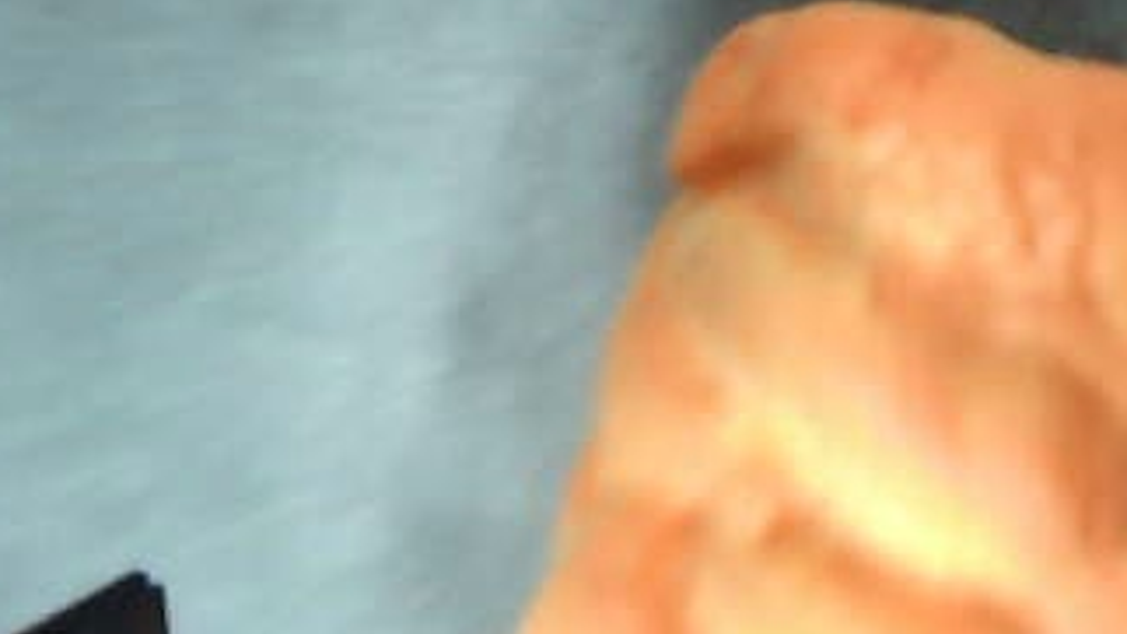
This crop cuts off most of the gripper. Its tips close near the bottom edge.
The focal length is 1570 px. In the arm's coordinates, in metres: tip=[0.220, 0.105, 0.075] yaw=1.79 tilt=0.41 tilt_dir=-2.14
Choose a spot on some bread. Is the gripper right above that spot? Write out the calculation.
Bread: pixel (957, 281)
Going straight down, the gripper lands at: (723, 620)
Gap right in the image ≈ 0.016 m
Gap up in the image ≈ 0.027 m
Image right, in the arm's axes = (cos(yaw), sin(yaw)) = (cos(1.79), sin(1.79)) = (-0.217, 0.976)
Image up, in the arm's axes = (-sin(yaw), cos(yaw)) = (-0.976, -0.217)
Move = gap right × image right + gap up × image up = 0.016 × (-0.217, 0.976) + 0.027 × (-0.976, -0.217) = (-0.030, 0.010) m
Target = tip + move = (0.220, 0.105) + (-0.030, 0.010) = (0.190, 0.115) m
Length of the move = √((-0.030)² + 0.010²) = 0.032 m
Lined up (within 0.02 m)? 0.032 ≥ 0.02, so no
